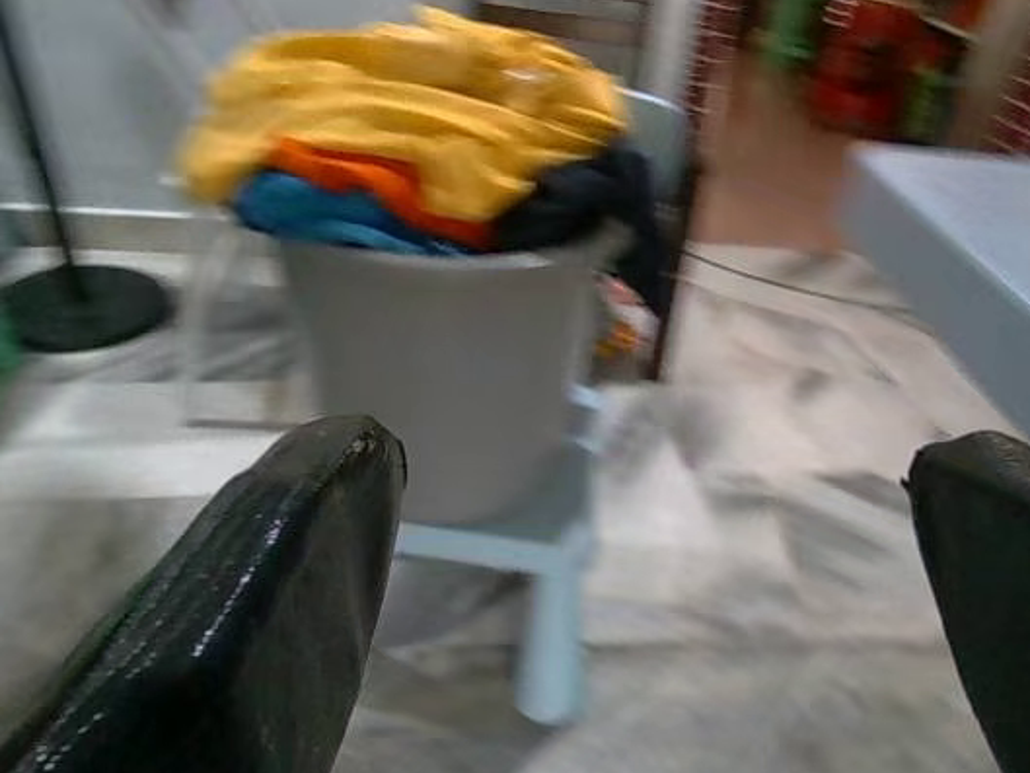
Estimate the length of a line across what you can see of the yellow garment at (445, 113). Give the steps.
Actual size: about 32.5 cm
Edges: (211, 96), (623, 127)
Size in the image = sqrt((623 - 211)^2 + (127 - 96)^2) = 413 px
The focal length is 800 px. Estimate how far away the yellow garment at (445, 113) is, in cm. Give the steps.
Depth = focal length * actual size / size in the image = 800 * 32.5 / 413 = 63.0 cm
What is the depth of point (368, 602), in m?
0.09
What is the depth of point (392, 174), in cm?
59.4
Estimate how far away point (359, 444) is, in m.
0.09
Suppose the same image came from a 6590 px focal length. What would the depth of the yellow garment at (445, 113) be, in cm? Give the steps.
Depth = focal length * actual size / size in the image = 6590 * 32.5 / 413 = 518.6 cm
